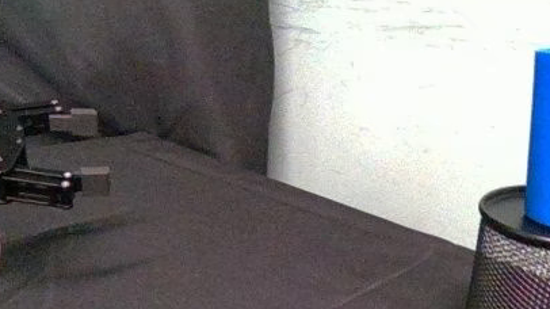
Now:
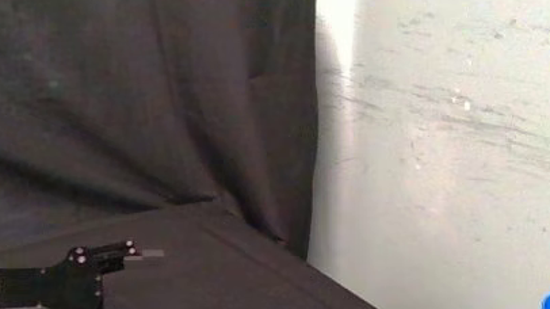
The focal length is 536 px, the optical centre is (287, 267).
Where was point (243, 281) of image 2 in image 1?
[187, 187]
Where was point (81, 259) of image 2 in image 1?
out of view
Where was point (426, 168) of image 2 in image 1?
[368, 86]
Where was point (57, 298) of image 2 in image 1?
out of view
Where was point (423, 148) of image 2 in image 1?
[364, 64]
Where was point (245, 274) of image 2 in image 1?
[189, 182]
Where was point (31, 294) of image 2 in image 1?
out of view
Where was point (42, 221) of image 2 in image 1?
out of view
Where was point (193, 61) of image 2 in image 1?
out of view
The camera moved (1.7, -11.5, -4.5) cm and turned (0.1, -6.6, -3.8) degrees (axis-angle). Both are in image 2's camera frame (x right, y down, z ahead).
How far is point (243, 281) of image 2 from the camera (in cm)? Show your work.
In image 1: (187, 187)
Lens distortion: small
With the camera's turn undone = (187, 187) rotated by (-0.1, 6.6, 3.8) degrees = (255, 185)
Disparity in y = 185 - 281 = -96 px
Pixels from centre = 185 - 267 = -82 px
Depth = (focal length × move down - pixels from centre × move ahead) / disparity = (536 × (-11.5) - (-82) × (-4.5)) / (-96) = (-6164 - 369) / (-96) = -6533 / (-96) = 68.1 cm
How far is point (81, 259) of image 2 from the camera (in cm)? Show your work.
In image 1: out of view, so can't triangulate
Depth ≈ 43.9 cm
